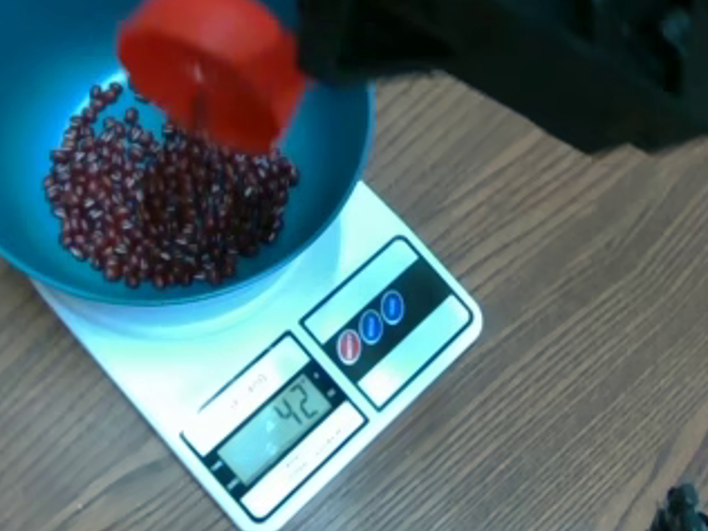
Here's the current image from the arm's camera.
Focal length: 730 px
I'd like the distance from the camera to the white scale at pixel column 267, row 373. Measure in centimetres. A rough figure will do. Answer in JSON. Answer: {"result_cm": 33}
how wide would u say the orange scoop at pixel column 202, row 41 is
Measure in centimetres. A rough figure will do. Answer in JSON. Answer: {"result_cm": 6}
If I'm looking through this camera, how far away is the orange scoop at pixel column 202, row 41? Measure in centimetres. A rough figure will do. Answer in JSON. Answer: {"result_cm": 22}
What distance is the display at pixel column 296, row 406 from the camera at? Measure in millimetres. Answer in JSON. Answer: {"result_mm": 328}
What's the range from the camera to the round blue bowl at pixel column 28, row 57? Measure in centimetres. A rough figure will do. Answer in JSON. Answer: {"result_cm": 32}
